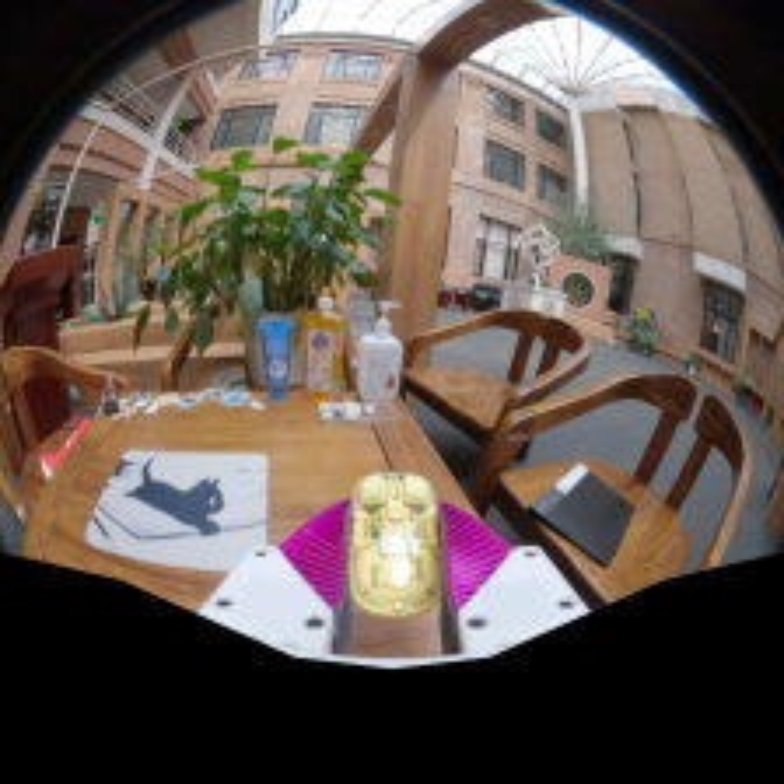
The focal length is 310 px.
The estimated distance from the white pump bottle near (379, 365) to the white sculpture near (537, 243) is 615 cm.
